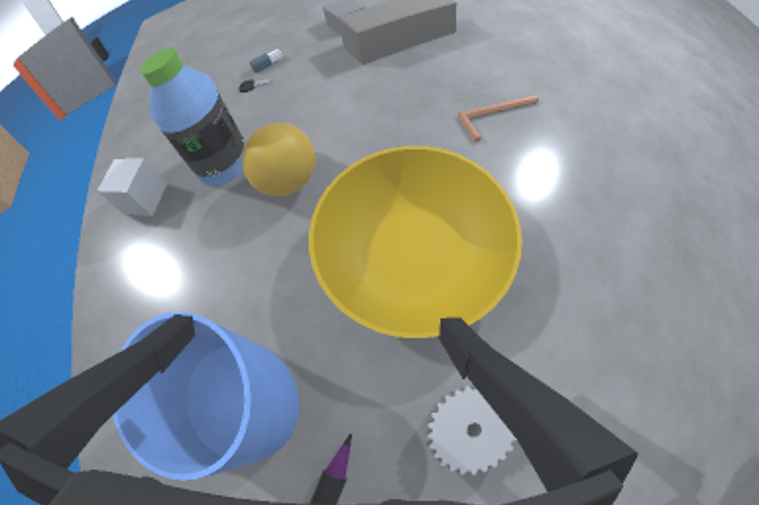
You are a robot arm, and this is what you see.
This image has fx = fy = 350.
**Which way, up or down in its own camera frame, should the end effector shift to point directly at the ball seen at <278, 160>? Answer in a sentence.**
I'd say up.

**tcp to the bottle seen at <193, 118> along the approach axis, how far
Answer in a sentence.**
It's 11.9 centimetres.

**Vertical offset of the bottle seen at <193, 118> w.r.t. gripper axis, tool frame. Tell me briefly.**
Should be 10.4 centimetres up.

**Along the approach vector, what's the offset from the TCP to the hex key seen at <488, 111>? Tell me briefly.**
Around 17.2 centimetres to go.

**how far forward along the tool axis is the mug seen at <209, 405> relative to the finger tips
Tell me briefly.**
Something like 6.3 centimetres.

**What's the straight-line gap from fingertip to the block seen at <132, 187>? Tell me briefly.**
roughly 23.3 centimetres

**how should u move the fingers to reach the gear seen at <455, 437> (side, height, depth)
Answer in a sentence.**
Go 7.2 centimetres to the right, 7.7 centimetres down and 1.8 centimetres forward.

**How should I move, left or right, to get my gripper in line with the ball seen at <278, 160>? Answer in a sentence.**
I'd say left.

